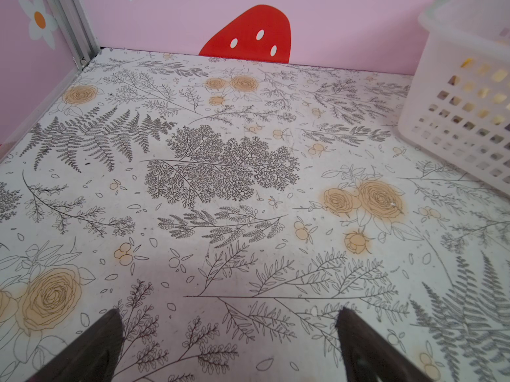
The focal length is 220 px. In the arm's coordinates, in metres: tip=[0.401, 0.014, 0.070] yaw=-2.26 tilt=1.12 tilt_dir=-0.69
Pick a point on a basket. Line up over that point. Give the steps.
Basket: pixel (478, 113)
Going straight down, the gripper lands at: (229, 341)
Error right in the image: about 0.213 m
Error up in the image: about 0.147 m
Image right, in the arm's axes = (cos(yaw), sin(yaw)) = (cos(-2.26), sin(-2.26)) = (-0.636, -0.772)
Image up, in the arm's axes = (-sin(yaw), cos(yaw)) = (0.772, -0.636)
Move = error right * image right + error up * image up = 0.213 * (-0.636, -0.772) + 0.147 * (0.772, -0.636) = (-0.022, -0.258) m
Target = tip + move = (0.401, 0.014) + (-0.022, -0.258) = (0.379, -0.244) m
Distance to move = sqrt((-0.022)^2 + (-0.258)^2) = 0.259 m
Lined up to begin with (within 0.02 m)? 0.259 >= 0.02, so no
